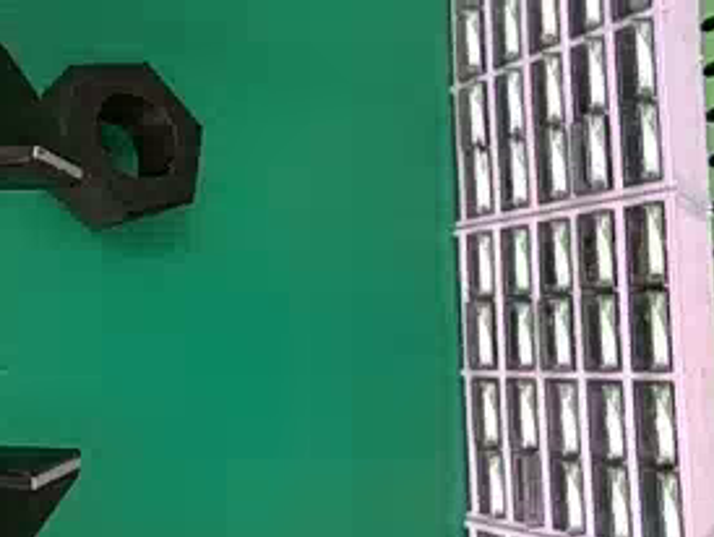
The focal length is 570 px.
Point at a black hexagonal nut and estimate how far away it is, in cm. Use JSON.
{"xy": [102, 95], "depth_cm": 30.9}
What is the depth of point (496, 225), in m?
0.612
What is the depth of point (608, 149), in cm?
53.0
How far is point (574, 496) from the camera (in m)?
0.550
